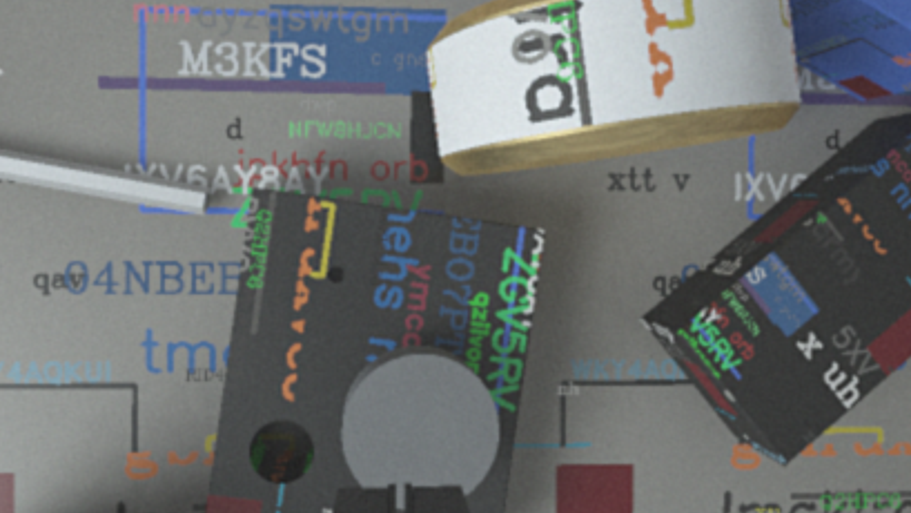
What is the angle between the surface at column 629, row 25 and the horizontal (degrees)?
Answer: 11
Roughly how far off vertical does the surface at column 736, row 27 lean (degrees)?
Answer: 69
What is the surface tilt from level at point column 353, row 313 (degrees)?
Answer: 0
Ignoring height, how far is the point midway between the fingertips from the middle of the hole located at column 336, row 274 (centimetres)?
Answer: 2.8
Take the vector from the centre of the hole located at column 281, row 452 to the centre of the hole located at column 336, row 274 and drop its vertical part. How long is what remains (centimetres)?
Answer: 4.9
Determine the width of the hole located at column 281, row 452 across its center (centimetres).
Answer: 1.7
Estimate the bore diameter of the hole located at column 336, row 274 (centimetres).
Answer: 0.4
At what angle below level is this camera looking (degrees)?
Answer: 83
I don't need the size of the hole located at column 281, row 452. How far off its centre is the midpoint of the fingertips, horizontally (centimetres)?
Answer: 3.4
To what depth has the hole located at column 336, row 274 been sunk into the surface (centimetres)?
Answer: 0.3
